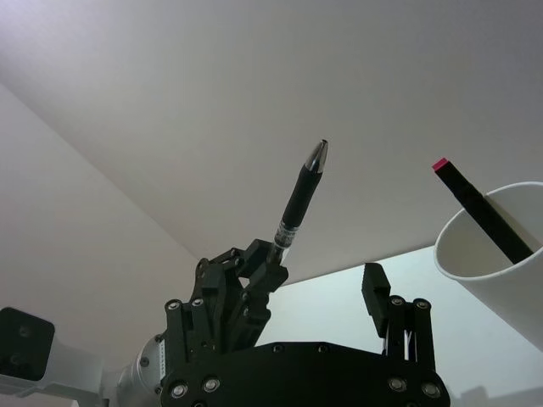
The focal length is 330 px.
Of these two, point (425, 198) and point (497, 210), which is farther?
point (425, 198)

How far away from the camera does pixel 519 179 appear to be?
0.343 m

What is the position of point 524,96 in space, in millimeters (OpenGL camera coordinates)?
(224, 96, -293)

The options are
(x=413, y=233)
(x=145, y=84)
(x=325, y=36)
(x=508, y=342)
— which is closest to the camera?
(x=508, y=342)

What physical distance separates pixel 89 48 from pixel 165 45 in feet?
0.627

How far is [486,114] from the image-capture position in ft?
1.046

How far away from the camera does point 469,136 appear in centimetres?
34.2

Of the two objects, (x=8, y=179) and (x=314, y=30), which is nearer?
(x=314, y=30)

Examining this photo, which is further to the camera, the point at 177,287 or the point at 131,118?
the point at 177,287

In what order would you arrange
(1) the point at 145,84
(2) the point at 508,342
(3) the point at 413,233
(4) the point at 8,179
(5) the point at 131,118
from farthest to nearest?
(4) the point at 8,179
(5) the point at 131,118
(1) the point at 145,84
(3) the point at 413,233
(2) the point at 508,342

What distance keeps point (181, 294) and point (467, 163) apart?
2.427ft

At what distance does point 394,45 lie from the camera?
32.1cm

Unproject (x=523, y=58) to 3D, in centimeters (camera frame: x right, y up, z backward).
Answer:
(21.0, 12.1, -27.6)

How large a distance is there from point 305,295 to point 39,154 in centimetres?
71.8

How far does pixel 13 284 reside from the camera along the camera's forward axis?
0.695m

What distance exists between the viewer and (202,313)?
143 millimetres

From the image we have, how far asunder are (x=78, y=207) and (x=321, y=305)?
63.1 centimetres

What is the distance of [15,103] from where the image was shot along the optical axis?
818 millimetres

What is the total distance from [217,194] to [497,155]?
0.479 metres

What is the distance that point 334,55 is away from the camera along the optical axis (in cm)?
35.8

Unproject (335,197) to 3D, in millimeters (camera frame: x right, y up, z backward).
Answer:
(95, 10, -505)

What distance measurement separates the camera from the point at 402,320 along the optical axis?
14.2 cm

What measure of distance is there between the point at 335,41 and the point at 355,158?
0.148m
